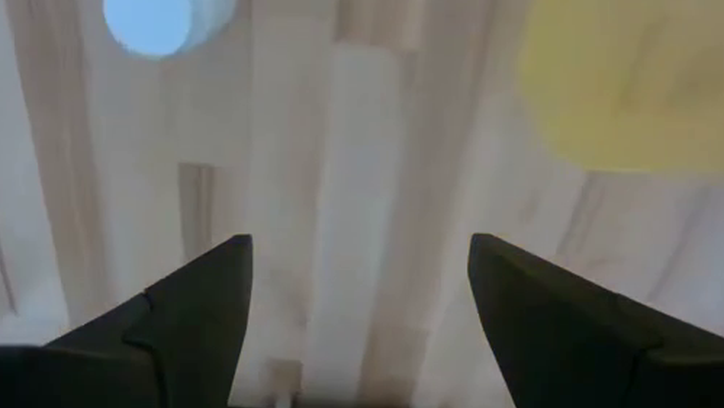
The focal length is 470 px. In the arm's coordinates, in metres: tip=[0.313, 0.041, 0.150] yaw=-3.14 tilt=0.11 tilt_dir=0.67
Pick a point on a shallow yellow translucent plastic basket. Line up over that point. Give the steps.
Shallow yellow translucent plastic basket: pixel (650, 68)
Where the gripper would land: (365, 79)
Offset right in the image ≈ 0.151 m
Offset up in the image ≈ 0.010 m
Image right, in the arm's axes = (cos(yaw), sin(yaw)) = (cos(-3.14), sin(-3.14)) = (-1.000, -0.002)
Image up, in the arm's axes = (-sin(yaw), cos(yaw)) = (0.002, -1.000)
Move = offset right × image right + offset up × image up = 0.151 × (-1.000, -0.002) + 0.010 × (0.002, -1.000) = (-0.151, -0.010) m
Goal = tip + move = (0.313, 0.041) + (-0.151, -0.010) = (0.162, 0.031) m
Length of the move = √((-0.151)² + (-0.010)²) = 0.151 m
Lined up to begin with (within 0.02 m)? 0.151 ≥ 0.02, so no
